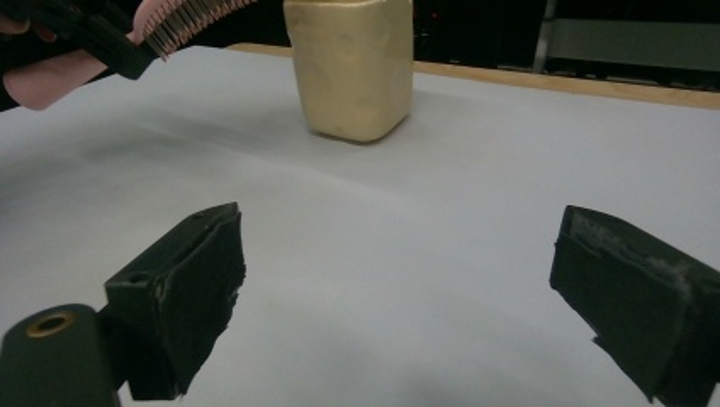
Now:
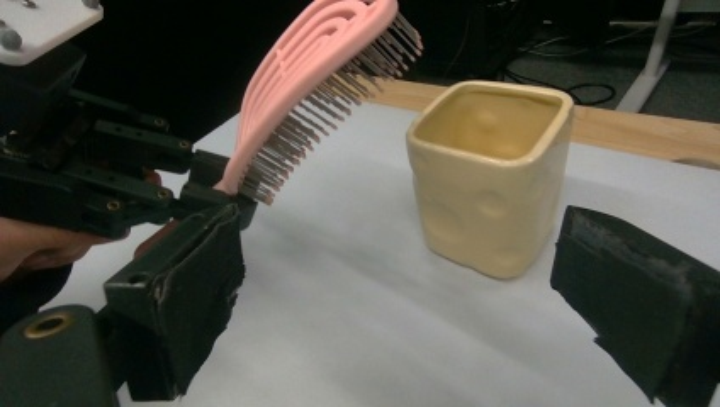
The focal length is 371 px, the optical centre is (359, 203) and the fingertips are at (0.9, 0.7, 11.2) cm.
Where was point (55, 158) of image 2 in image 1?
out of view
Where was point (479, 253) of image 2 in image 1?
[345, 113]
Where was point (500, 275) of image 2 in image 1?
[362, 138]
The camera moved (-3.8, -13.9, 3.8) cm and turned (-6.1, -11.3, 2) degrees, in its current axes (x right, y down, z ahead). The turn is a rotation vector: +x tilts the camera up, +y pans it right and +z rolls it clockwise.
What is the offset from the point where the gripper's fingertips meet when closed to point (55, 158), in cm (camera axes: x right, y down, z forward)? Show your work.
Same point in image 1: out of view, so can't triangulate
Depth ~ 16.6 cm
Right of the camera ~ -13.8 cm
Down from the camera ~ -2.0 cm
Offset = (right, down, depth) - fingertips = (-13.8, -2.0, 16.6) - (0.9, 0.7, 11.2) = (-14.7, -2.7, 5.4) cm
Between the fingers? no
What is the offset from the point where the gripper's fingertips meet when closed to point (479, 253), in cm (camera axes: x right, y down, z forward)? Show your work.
Same point in image 1: (345, 113)
Lens distortion: small
Without the rotation = (345, 113) rotated by (6.1, 11.3, -2) degrees = (415, 68)
Disparity in y = 68 - 253 = -185 px
Pixels from centre = 68 - 203 = -135 px
Depth = (focal length * move down - pixels from centre * move ahead) / disparity = (371 * (-13.9) - (-135) * 3.8) / (-185) = (-5156.9 - (-513)) / (-185) = -4643.9 / (-185) = 25.1 cm
Right of the camera = (x - centre x) * depth / focal length = (479 - 359) * 25.1 / 371 = 8.1 cm
Down from the camera = (y - centre y) * depth / focal length = (253 - 203) * 25.1 / 371 = 3.4 cm
Offset = (right, down, depth) - fingertips = (8.1, 3.4, 25.1) - (0.9, 0.7, 11.2) = (7.2, 2.7, 13.9) cm
Between the fingers? no
